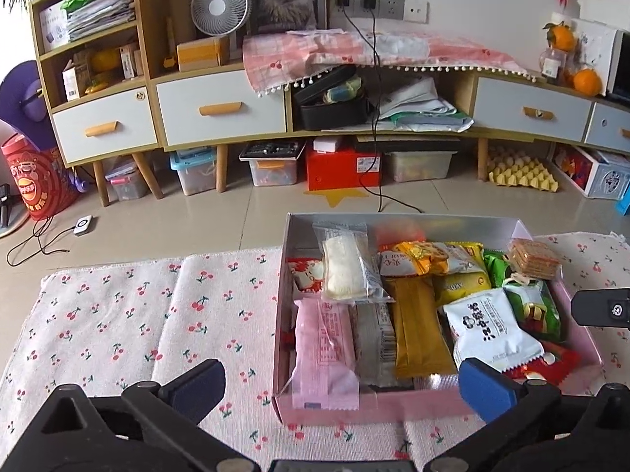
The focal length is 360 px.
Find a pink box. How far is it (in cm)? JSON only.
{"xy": [384, 406], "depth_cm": 22.1}
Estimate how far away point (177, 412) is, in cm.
7.7
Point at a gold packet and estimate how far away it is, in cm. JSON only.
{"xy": [418, 330], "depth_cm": 26.0}
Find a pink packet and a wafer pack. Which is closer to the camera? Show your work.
Pink packet: at (323, 350), depth ≈ 21.8 cm
Wafer pack: at (531, 257), depth ≈ 28.0 cm
Comparison: 21.8 < 28.0
Closer to the camera: pink packet
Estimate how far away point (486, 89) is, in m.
0.90
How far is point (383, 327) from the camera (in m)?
0.27
